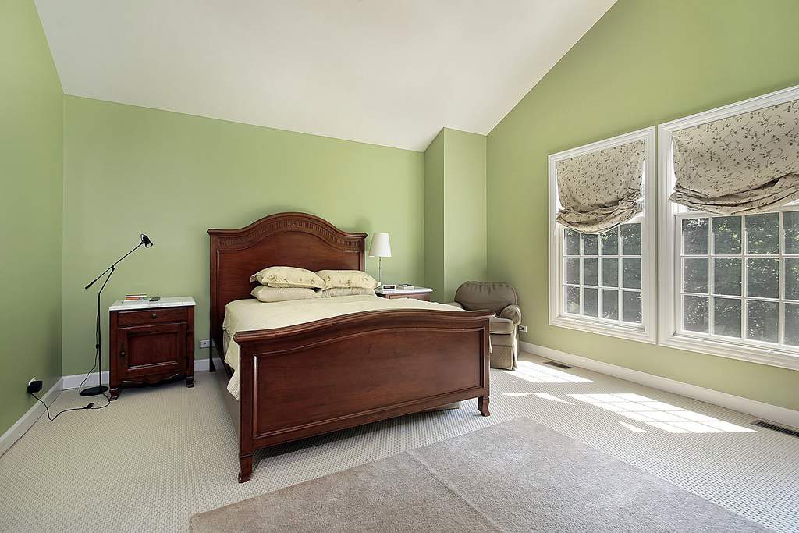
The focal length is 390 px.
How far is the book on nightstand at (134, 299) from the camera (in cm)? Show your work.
Opposite edges: (124, 298), (149, 298)
Actual size ≈ 21.7 cm
Size in the image = 149 − 124 = 25 px
Distance from the camera = focal length × actual size / size in the image = 390 × 21.7 / 25 = 338.5 cm
